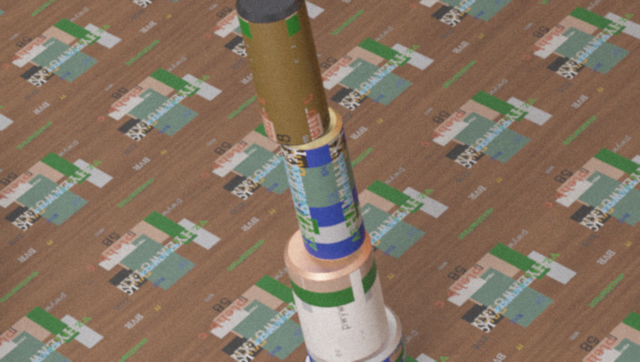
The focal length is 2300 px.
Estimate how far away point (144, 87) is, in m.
2.410
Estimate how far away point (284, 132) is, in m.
1.807
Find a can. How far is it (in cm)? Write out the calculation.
Pixel: (284, 69)
Endpoints: (252, 76), (318, 62)
Size in the image = sqrt((318 - 252)**2 + (76 - 62)**2) = 67 px
Physical size ~ 5.2 cm
Distance from the camera = focal length * physical size / size in the image = 2300 * 5.2 / 67 = 178.5 cm
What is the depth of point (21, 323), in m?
2.179
